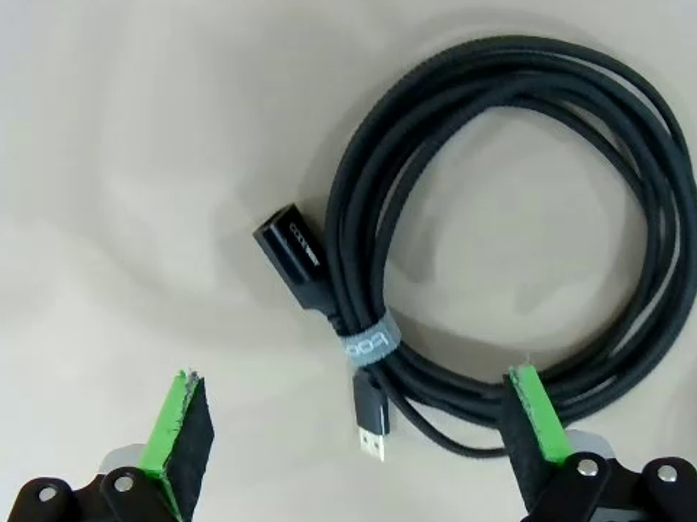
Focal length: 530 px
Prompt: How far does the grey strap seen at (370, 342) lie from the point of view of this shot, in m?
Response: ~0.164 m.

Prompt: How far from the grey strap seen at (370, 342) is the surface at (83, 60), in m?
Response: ~0.131 m.

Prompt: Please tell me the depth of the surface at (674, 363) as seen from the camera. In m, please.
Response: ~0.192 m.

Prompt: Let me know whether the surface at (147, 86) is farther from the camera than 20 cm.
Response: Nope.

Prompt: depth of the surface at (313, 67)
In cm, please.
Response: ~15.1 cm.

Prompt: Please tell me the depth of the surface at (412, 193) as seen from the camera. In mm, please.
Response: ~166 mm.

